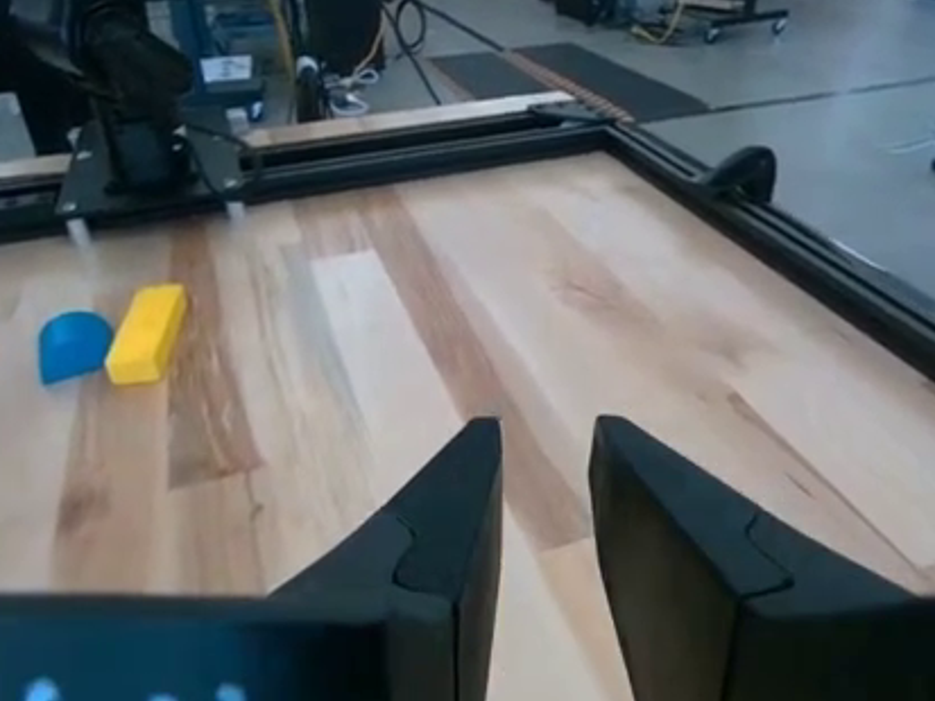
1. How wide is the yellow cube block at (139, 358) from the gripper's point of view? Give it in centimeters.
3.0
